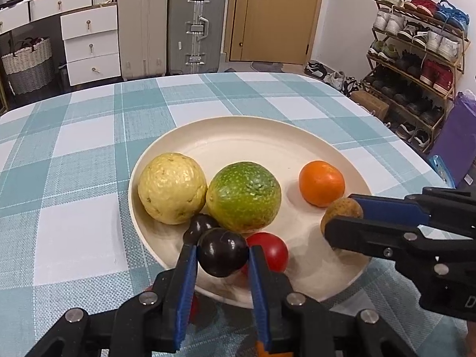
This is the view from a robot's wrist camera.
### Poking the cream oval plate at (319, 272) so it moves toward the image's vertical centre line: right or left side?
right

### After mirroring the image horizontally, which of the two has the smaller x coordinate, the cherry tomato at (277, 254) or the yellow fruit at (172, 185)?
the cherry tomato

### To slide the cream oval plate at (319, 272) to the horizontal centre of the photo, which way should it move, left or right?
left

